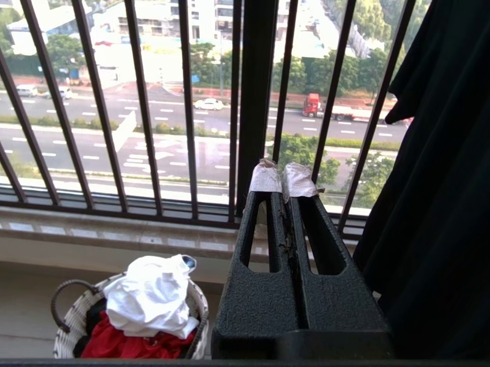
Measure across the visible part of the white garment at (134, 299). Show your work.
Real span ≈ 18.9 cm
Edges: (106, 302), (186, 295)
Apparent span = √((186 - 106)² + (302 - 295)²) = 80 px
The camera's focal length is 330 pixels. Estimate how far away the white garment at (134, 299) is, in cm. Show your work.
Depth = focal length · real span / apparent span = 330 · 18.9 / 80 = 78.0 cm
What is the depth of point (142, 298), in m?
0.79
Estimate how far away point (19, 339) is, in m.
1.17
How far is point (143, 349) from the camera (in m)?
0.78
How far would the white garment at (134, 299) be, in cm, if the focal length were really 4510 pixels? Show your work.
Depth = focal length · real span / apparent span = 4510 · 18.9 / 80 = 1065.5 cm
